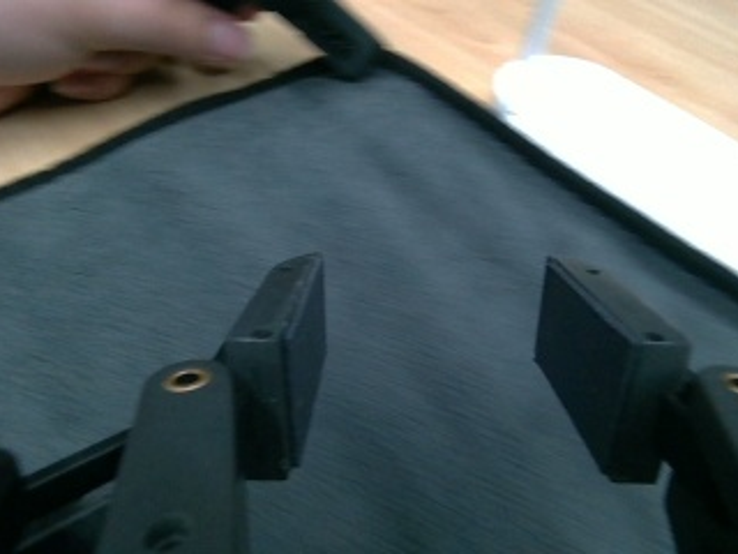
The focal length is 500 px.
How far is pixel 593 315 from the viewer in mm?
83

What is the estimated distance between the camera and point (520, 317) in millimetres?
180

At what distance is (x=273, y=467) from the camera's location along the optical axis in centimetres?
7.9

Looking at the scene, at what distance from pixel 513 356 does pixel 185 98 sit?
193 millimetres

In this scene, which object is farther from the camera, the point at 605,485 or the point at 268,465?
the point at 605,485

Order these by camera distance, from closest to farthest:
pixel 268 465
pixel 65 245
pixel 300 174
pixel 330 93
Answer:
pixel 268 465 < pixel 65 245 < pixel 300 174 < pixel 330 93

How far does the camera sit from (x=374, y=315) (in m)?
0.177

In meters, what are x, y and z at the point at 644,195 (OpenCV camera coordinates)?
(0.117, -0.035, 0.207)

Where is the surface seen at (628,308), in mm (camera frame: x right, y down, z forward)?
(43, 5, 81)

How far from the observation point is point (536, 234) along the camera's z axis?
20.5 centimetres

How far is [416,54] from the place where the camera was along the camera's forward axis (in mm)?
283

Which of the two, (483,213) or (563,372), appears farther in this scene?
(483,213)

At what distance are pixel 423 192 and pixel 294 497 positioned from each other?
0.430 feet

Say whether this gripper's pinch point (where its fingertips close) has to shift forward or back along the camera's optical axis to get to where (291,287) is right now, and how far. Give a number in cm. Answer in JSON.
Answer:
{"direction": "back", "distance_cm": 2.2}

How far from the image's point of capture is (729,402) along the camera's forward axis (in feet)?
0.204

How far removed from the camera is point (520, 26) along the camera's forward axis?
317mm

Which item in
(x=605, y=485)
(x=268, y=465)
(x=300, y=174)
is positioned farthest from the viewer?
(x=300, y=174)

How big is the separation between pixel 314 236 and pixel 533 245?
8.8cm

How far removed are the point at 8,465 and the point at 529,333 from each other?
152 millimetres

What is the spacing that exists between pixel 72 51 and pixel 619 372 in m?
0.222

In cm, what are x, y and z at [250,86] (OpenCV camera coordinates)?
(-5.9, -9.5, 25.2)

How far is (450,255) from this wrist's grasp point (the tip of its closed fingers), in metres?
0.087

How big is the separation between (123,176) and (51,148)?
0.037 metres

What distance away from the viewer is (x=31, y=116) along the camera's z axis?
0.746ft

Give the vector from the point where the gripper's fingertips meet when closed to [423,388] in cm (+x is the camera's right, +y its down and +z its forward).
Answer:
(0.4, 3.0, 4.9)

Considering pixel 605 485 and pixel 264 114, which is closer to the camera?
pixel 605 485

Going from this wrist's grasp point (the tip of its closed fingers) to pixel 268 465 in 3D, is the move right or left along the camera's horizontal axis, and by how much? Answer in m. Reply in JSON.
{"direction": "left", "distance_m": 0.029}
